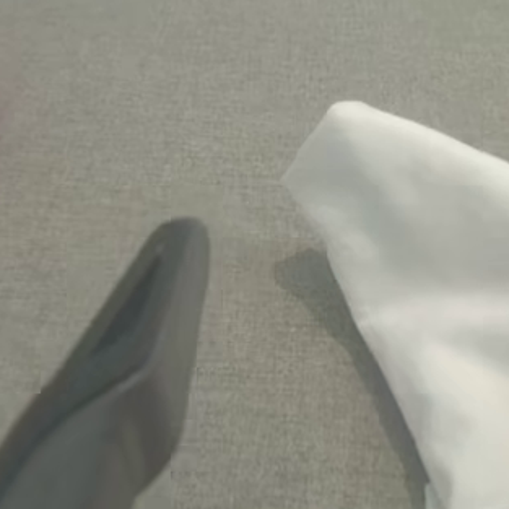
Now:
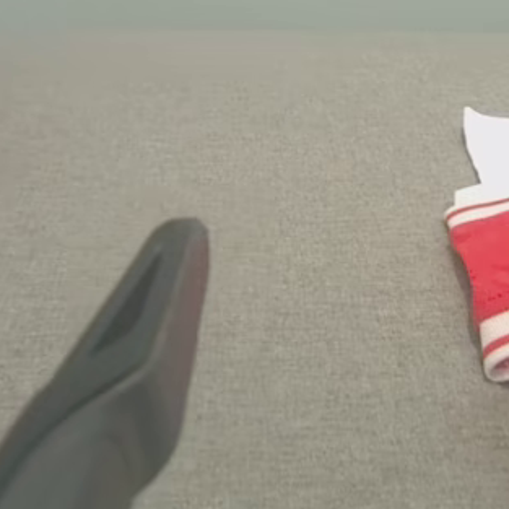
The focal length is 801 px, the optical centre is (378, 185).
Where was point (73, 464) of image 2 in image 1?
on the gripper
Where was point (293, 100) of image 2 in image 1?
[387, 86]
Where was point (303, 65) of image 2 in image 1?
[399, 32]
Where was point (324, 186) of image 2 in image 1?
hidden
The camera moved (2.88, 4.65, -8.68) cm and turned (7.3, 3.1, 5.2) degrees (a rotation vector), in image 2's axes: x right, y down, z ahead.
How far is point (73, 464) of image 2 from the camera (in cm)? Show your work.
Same point in image 1: it moves with the camera, so can't triangulate
Depth by eye ≈ 6.9 cm
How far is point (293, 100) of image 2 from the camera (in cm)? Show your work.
Same point in image 1: (387, 86)
Lens distortion: small
Without the rotation = (387, 86) rotated by (-7.3, -3.1, -5.2) degrees = (339, 190)
Disparity in y = 190 - 100 = 90 px
Pixels from centre = 190 - 185 = 5 px
Depth = (focal length * move down - pixels from centre * move ahead) / disparity = (801 * 4.65 - 5 * (-8.68)) / 90 = (3724.65 - (-43.4)) / 90 = 3768.05 / 90 = 41.9 cm
